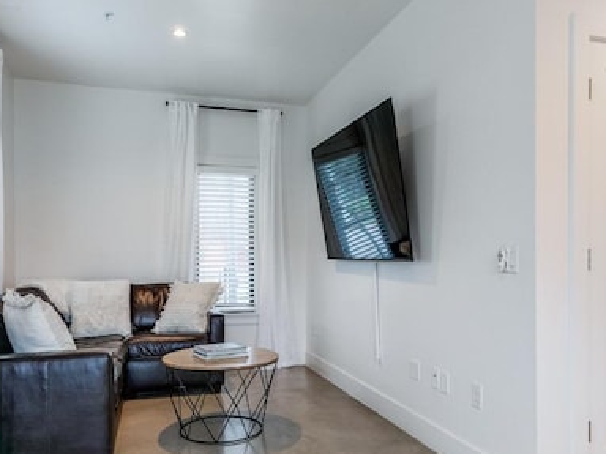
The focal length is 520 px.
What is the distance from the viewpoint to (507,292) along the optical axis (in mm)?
2482

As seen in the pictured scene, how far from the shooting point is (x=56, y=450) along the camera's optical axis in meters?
2.51

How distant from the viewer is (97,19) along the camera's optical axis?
368cm

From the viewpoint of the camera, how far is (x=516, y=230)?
7.95 ft

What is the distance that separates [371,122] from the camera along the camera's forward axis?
11.1ft

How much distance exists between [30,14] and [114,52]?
2.47 feet

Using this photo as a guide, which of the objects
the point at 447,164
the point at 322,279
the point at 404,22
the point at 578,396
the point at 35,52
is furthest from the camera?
the point at 322,279

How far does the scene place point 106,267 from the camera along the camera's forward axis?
5.13 metres

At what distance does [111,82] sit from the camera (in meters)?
5.09

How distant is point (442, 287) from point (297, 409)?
1593 mm

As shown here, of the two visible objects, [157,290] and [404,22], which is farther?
[157,290]

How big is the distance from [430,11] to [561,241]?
1.69 m

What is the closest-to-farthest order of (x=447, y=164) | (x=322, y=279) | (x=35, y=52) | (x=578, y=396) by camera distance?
(x=578, y=396) < (x=447, y=164) < (x=35, y=52) < (x=322, y=279)

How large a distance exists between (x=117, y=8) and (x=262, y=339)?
3.34 m

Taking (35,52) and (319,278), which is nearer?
(35,52)

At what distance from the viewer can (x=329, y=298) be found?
4.94m

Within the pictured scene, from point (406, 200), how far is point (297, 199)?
2.51 m

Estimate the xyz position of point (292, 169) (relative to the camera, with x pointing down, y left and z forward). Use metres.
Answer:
(-0.62, 0.11, 5.71)

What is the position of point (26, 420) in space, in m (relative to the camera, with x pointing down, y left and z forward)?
(0.94, 1.34, 2.47)

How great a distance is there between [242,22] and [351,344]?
267 centimetres

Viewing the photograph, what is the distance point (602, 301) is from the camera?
241 centimetres

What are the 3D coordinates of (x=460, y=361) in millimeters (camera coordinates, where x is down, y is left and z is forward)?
(752, -872, 2847)

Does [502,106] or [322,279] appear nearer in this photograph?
[502,106]
